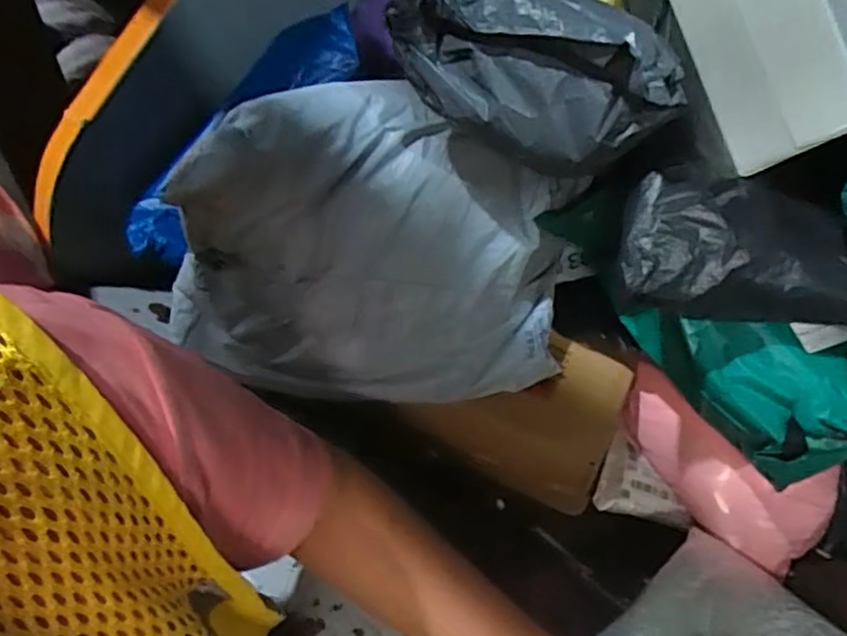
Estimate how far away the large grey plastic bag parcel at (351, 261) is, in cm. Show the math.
Edges: (165, 185), (587, 183)
Actual size: about 39.4 cm
Size in pixels = sqrt((587 - 165)^2 + (185 - 183)^2) = 422 px
Focal length: about 670 px
Distance from the camera = focal length * actual size / size in pixels = 670 * 39.4 / 422 = 62.6 cm
